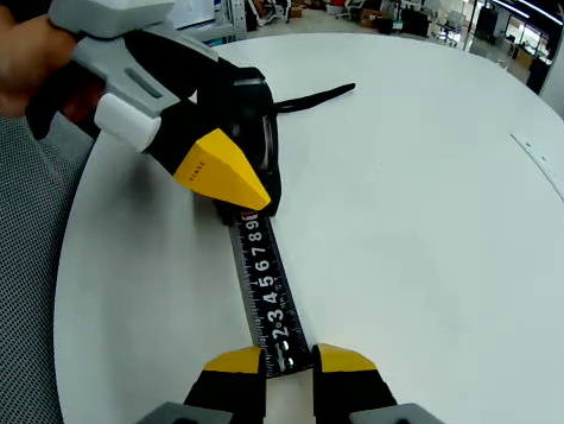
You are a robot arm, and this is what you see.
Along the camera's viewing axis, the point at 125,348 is 117 millimetres out.
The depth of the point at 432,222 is 162 millimetres.
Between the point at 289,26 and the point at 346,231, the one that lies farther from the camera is the point at 289,26.
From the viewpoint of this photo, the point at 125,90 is 90 millimetres away.
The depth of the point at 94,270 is 150 millimetres.
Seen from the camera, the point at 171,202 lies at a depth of 184 millimetres.
